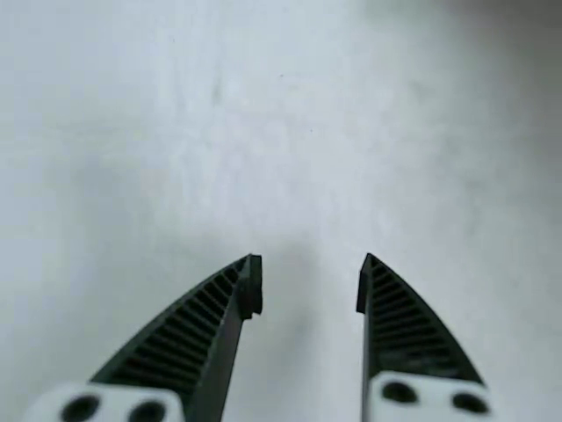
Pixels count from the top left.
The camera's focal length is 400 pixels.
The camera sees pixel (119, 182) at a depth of 18 cm.
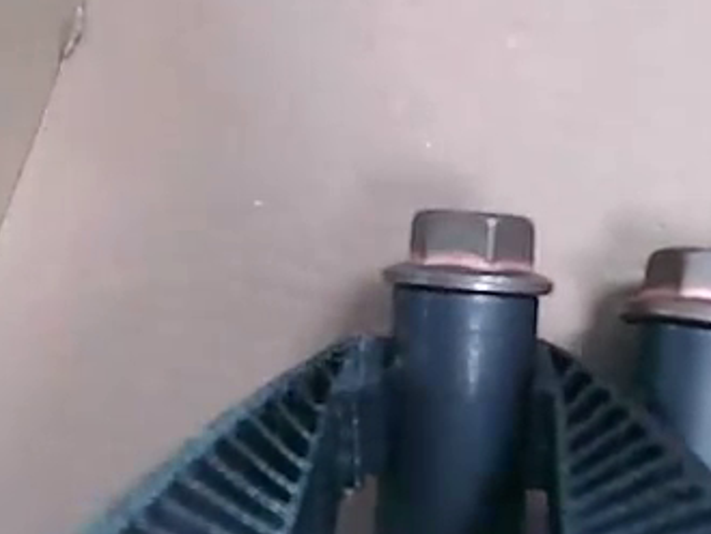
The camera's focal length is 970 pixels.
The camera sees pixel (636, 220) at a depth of 14 cm.
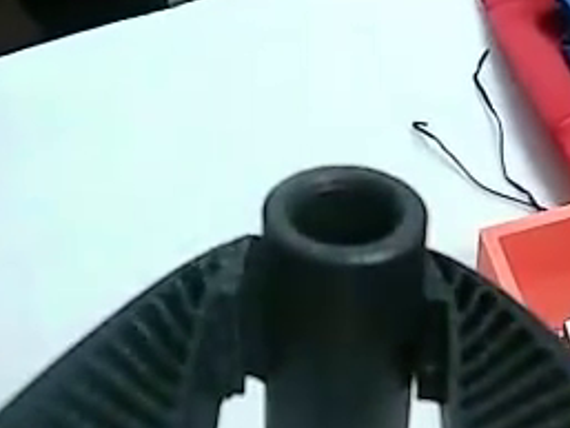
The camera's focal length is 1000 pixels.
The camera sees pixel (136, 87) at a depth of 47 cm.
